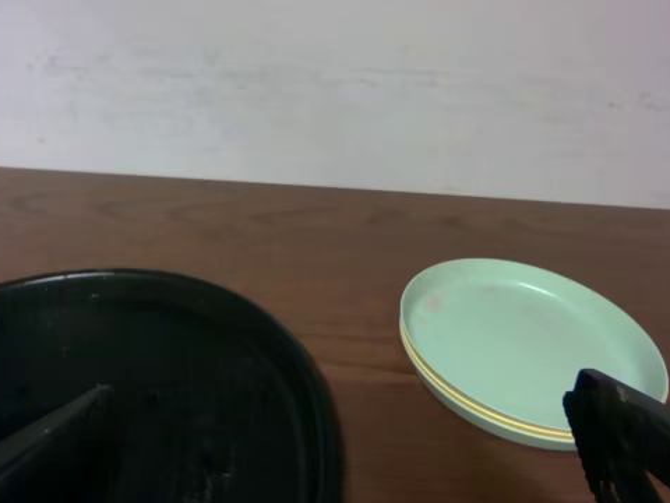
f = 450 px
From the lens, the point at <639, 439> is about 0.069 m away.
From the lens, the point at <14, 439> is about 0.073 m away.
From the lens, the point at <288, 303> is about 0.395 m away.
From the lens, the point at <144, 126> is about 0.594 m away.
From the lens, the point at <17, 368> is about 0.316 m away.
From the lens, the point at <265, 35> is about 0.530 m away.
